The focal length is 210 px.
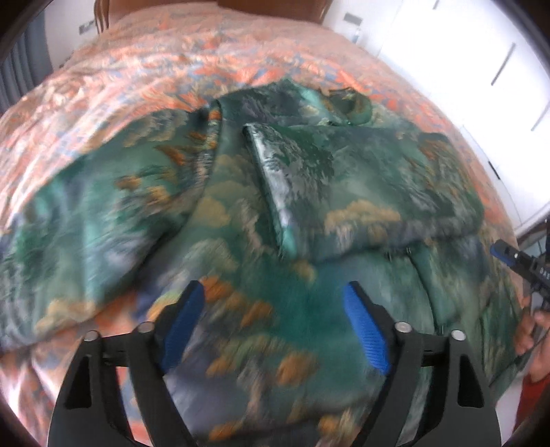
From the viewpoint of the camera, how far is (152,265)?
0.137 m

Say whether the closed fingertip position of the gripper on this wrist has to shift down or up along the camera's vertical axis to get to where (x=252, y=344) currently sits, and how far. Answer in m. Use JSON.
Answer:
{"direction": "down", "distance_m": 0.042}

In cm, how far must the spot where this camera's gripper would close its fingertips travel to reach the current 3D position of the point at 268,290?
1.9

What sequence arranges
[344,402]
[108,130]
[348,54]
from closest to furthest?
1. [344,402]
2. [108,130]
3. [348,54]

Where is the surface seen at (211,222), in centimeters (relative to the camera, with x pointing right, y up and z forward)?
(-4.6, 0.4, 15.5)

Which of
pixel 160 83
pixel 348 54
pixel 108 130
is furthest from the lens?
pixel 348 54

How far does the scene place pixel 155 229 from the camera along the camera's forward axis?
5.60 inches

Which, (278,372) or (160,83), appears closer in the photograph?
(278,372)

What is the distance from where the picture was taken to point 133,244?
5.13 inches

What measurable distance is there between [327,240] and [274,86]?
9.41 inches

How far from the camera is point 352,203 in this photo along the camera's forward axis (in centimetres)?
18.6

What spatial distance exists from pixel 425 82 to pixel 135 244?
6.992ft

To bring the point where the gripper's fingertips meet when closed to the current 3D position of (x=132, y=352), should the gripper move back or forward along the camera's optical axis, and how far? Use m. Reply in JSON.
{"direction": "back", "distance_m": 0.079}

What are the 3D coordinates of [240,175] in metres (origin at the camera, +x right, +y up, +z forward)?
(-0.029, 0.046, 0.181)

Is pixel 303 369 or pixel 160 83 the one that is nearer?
pixel 303 369

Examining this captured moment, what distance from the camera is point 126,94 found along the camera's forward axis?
9.75 inches

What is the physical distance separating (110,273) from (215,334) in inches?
3.50

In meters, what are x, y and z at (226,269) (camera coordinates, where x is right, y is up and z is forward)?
(-0.033, -0.029, 0.143)

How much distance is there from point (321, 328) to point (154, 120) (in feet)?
0.864

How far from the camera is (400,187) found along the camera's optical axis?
0.692 feet

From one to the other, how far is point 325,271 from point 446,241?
0.614 feet

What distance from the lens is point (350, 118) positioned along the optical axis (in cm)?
28.3

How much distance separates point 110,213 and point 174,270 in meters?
0.072

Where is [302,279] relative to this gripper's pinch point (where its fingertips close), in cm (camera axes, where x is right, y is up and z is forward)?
(2.3, -0.5, 2.6)

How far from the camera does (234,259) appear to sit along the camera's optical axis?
0.485 feet

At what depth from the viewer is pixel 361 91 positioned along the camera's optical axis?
1.264ft
